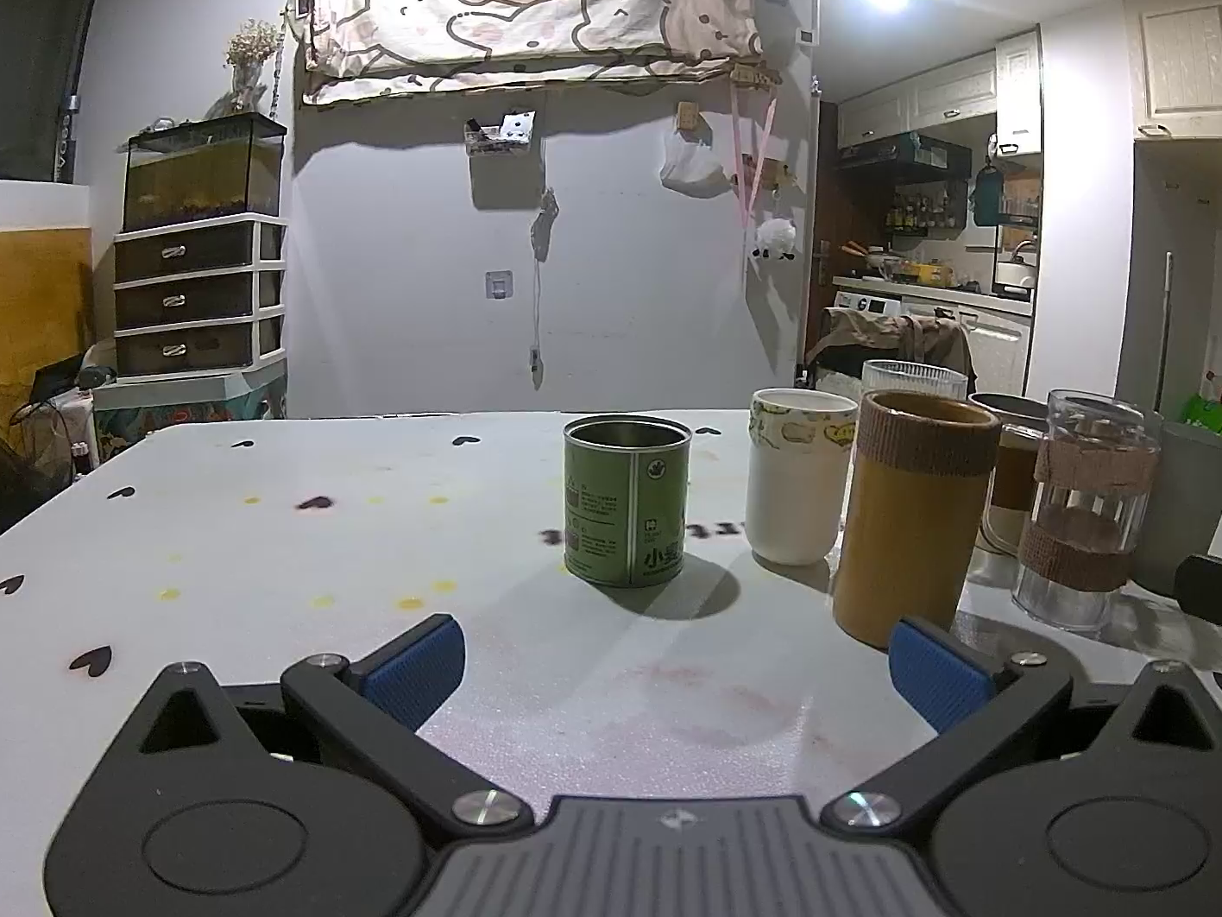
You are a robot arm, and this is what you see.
Q1. Compute the real length of the green tin seen at (627, 502).
A1. About 10.5 centimeters

Q2. How much jaw opening does the green tin seen at (627, 502) require?
A2. About 6.9 centimeters

Q3. Estimate how far from the lens the white cup seen at (800, 476) is.
A3. About 36.6 centimeters

Q4. So how far away from us is the white table seen at (291, 532) in this picture?
A4. About 39.0 centimeters

Q5. how far the green tin seen at (627, 502) from the white table seen at (291, 532)
A5. About 24.7 centimeters

Q6. Depth-wise, the grey cup seen at (1193, 506) or the tan bamboo cup seen at (916, 528): which comes first?
A6. The tan bamboo cup

